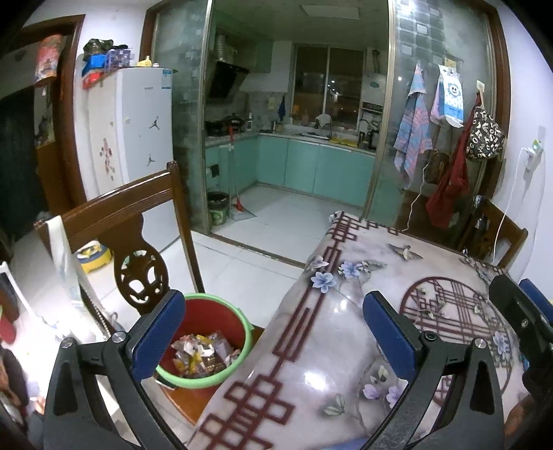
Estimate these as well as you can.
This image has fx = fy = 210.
What's the camera's distance to the surface at (404, 209) (metres)? Digits only.
1.144
How far off is the surface at (175, 138) from whoever took this picture (metres)? Digits only.
1.553
Camera distance of the surface at (165, 164) (metres)? Digits only.
1.451
Distance of the surface at (143, 102) from the lens (metres)? Digits only.
1.045
From the surface at (165, 164), how far is the surface at (175, 138) (metres)? Digits only.
0.286
